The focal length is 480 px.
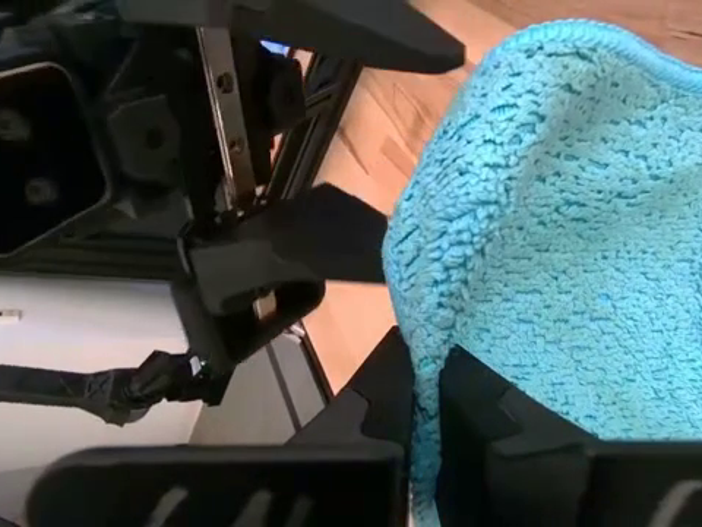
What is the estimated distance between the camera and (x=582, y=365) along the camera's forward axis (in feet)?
0.490

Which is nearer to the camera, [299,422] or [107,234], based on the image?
[107,234]

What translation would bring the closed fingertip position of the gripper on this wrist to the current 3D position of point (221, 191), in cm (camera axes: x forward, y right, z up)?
(4.1, -5.6, 4.2)

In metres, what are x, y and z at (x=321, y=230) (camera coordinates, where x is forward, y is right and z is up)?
(0.146, -0.009, 0.010)

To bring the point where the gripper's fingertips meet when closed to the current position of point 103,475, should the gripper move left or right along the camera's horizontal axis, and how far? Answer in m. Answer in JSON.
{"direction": "left", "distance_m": 0.034}

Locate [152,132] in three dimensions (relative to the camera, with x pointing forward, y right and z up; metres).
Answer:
(0.136, -0.056, 0.037)

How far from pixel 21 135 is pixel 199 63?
4.9cm

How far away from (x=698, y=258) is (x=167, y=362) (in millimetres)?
653

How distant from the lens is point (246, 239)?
0.142 meters

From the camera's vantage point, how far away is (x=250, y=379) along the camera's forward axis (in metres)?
2.858

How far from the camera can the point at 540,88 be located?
96mm

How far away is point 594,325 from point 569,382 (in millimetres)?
20

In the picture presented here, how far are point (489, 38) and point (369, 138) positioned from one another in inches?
5.75

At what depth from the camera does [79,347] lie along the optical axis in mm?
2649

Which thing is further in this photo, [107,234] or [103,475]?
[107,234]

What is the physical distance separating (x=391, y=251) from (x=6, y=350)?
300.0 cm

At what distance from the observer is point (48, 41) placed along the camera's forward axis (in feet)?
0.388

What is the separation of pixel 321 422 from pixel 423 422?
0.031 meters

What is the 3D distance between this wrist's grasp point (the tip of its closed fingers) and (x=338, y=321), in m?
0.362

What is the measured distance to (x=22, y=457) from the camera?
2.618 meters

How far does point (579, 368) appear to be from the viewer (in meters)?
0.149

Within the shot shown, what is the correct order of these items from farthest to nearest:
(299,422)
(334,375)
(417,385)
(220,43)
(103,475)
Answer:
(299,422) → (334,375) → (220,43) → (417,385) → (103,475)

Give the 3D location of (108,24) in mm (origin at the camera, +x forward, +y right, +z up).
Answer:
(126, -63, 62)

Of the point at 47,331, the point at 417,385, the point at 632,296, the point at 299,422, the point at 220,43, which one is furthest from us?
the point at 47,331

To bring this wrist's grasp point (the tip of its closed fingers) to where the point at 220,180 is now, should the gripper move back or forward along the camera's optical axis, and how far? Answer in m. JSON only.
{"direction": "forward", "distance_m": 0.041}

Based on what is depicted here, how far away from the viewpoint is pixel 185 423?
350.5 centimetres

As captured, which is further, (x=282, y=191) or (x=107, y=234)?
(x=282, y=191)
